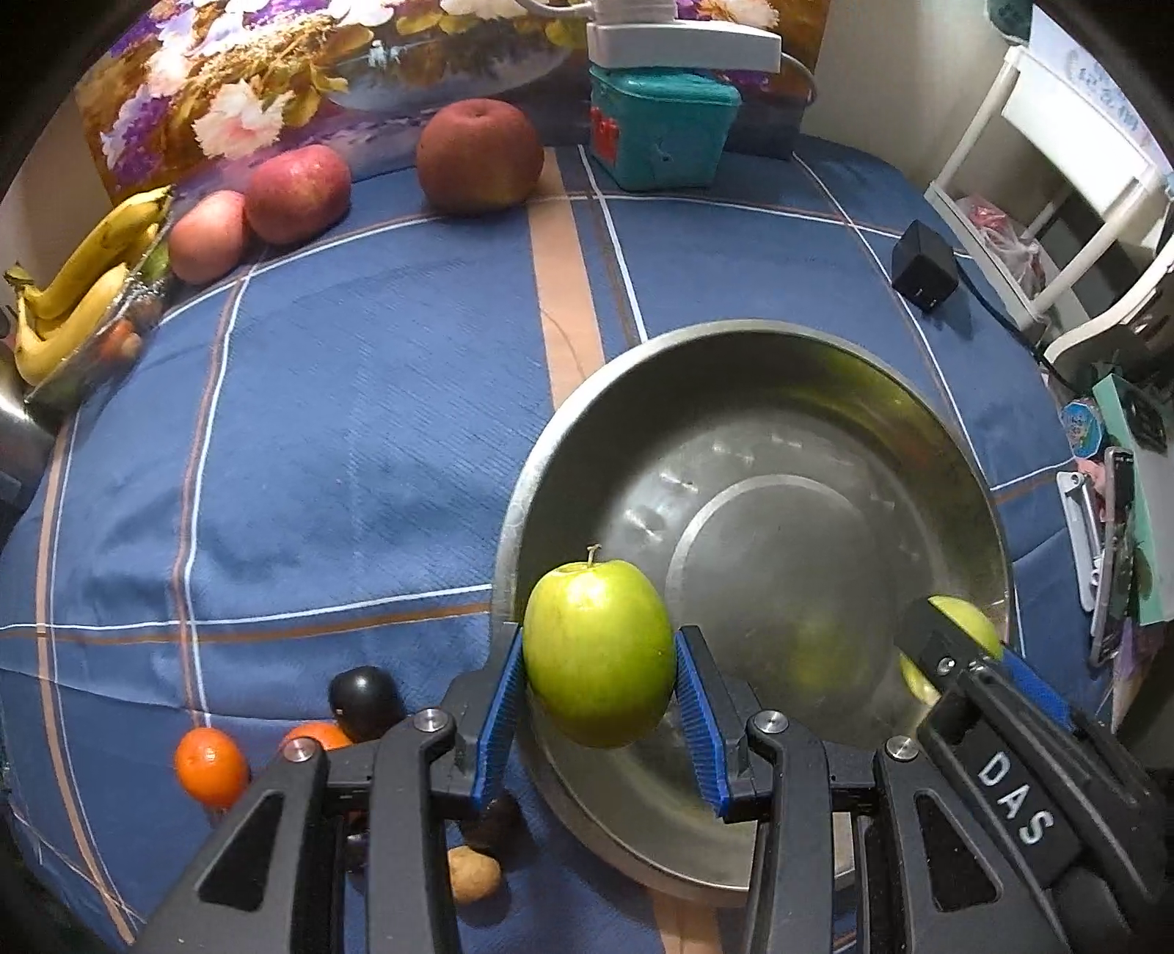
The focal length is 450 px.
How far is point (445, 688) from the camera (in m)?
0.153
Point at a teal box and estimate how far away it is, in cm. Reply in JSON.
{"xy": [642, 137], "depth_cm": 19.7}
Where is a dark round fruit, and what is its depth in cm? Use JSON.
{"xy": [365, 700], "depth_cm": 13.2}
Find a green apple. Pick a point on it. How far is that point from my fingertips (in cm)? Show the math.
Where the fingertips would meet: pixel (593, 633), depth ≈ 13.1 cm
Green apple: pixel (596, 634), depth ≈ 9.7 cm
Ahead = object depth - fingertip depth = 9.7 - 13.1 = -3.4 cm
Right of the fingertips ≈ 0.1 cm
Down from the fingertips ≈ -0.9 cm
Distance = √(ahead² + right² + down²) = √((-3.4)² + 0.1² + (-0.9)²) = 3.5 cm
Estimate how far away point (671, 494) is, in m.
0.181
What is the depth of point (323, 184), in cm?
18.4
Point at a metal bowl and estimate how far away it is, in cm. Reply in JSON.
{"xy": [784, 488], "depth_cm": 18.6}
